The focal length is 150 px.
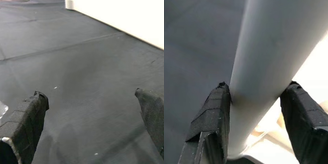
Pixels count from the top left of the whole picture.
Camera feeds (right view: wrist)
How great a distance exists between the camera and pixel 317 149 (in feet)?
0.206

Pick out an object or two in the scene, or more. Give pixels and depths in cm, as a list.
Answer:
- leg [269, 68]: 6.6 cm

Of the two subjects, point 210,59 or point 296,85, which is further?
point 210,59

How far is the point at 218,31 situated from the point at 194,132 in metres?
0.420

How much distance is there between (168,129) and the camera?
252 mm

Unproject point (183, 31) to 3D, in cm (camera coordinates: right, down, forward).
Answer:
(-17.5, -14.1, 40.6)

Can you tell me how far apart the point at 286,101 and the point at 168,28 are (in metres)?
0.427

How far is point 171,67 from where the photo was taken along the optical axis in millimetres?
327

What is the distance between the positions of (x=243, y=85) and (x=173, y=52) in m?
0.335

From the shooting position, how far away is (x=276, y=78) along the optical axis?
0.235ft

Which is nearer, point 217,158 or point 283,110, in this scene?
point 217,158

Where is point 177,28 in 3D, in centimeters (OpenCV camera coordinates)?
(-19.4, -15.1, 40.8)

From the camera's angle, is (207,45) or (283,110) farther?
(207,45)

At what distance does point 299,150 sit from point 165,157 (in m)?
0.233

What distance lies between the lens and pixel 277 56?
6.2cm

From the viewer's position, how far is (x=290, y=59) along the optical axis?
64 millimetres

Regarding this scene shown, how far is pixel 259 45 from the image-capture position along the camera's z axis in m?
0.062

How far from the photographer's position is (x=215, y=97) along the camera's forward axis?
77 millimetres
